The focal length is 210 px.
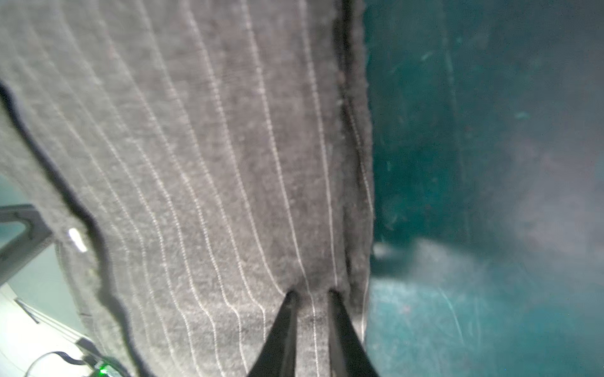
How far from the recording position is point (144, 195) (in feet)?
0.254

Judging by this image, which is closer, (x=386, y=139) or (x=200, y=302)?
(x=386, y=139)

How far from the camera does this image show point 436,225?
7.6cm

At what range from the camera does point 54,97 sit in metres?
0.067

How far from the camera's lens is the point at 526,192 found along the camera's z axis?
62mm

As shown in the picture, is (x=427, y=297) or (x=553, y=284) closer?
(x=553, y=284)

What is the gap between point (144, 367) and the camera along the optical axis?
13.6 centimetres

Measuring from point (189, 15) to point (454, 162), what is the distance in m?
0.080

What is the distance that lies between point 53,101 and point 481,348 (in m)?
0.182

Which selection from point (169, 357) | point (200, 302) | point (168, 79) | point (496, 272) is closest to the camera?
point (168, 79)

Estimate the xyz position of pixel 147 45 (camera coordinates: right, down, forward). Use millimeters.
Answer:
(-37, -32, 51)

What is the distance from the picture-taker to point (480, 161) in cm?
6.3

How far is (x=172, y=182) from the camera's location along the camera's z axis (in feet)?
0.235

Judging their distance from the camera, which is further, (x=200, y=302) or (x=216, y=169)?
(x=200, y=302)

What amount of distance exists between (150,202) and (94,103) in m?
0.033

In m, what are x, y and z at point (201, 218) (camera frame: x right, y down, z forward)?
(-0.036, 0.010, 0.077)

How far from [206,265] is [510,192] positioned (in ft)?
0.354

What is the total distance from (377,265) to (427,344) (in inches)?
1.89

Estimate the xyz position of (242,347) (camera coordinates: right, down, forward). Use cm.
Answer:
(-2.9, 7.3, 10.6)

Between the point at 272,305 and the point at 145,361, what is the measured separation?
0.104m

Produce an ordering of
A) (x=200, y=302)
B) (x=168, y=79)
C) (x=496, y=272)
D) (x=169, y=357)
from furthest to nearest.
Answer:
1. (x=169, y=357)
2. (x=200, y=302)
3. (x=496, y=272)
4. (x=168, y=79)

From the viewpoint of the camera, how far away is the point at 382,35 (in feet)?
0.192

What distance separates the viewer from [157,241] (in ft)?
0.286
